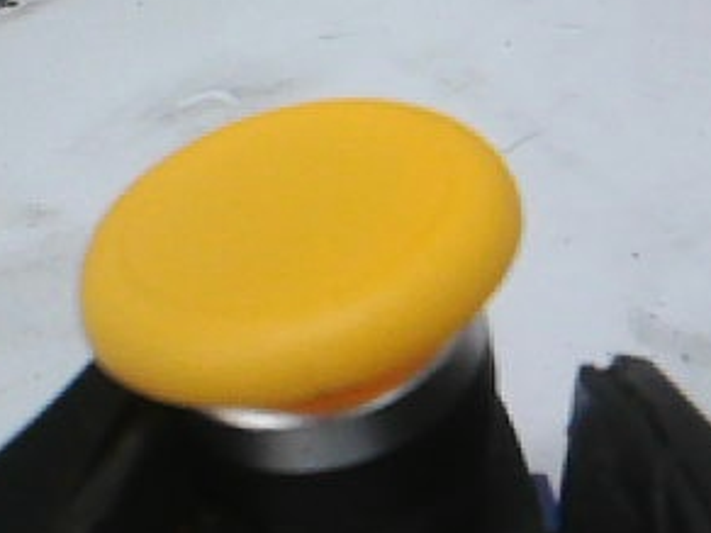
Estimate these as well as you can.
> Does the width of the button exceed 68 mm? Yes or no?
no
